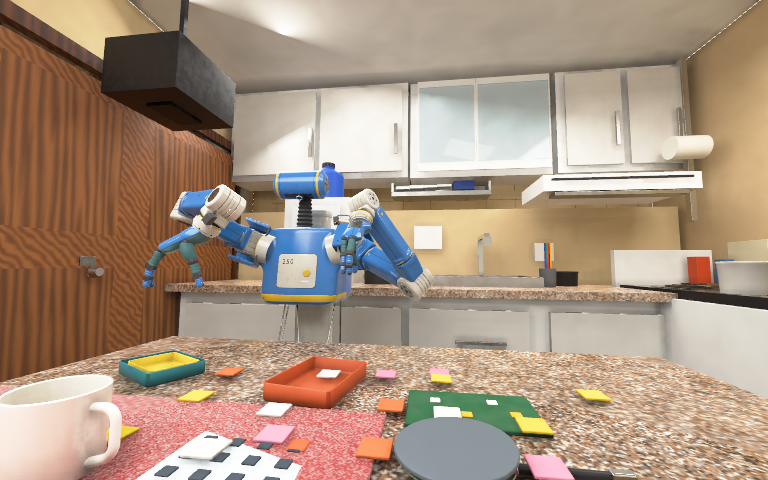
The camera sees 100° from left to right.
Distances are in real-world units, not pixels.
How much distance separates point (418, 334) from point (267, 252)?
1126 mm

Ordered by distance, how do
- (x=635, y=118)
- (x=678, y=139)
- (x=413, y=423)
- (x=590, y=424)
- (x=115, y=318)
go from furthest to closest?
(x=635, y=118) > (x=678, y=139) > (x=115, y=318) > (x=590, y=424) > (x=413, y=423)

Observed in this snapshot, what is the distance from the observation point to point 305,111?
286.5 cm

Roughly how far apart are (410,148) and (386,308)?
1.441 m

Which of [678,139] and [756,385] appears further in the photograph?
[678,139]

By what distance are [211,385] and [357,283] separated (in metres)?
1.844

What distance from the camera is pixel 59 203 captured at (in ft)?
5.140

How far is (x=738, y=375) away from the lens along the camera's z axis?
1.394 metres

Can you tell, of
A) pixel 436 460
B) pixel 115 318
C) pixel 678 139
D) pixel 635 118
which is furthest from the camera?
pixel 635 118

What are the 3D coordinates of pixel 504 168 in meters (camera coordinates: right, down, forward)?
(0.972, -0.577, 2.594)

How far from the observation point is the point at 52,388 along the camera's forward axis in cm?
41.2

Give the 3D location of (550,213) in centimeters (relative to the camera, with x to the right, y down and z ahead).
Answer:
(141.1, -22.5, 272.6)

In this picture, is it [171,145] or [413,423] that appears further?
[171,145]

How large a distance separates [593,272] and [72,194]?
137.13 inches

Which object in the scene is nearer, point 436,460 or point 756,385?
point 436,460

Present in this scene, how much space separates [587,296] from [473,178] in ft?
4.285

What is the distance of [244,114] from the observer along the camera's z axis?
115.89 inches

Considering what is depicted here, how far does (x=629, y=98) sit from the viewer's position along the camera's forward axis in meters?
2.506

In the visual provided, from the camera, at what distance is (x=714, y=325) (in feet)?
4.954

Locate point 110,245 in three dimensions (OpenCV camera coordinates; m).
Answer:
(-1.546, 0.031, 1.818)

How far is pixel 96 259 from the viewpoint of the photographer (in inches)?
68.55

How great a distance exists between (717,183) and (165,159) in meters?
3.859

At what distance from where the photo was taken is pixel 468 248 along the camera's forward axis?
279.3cm
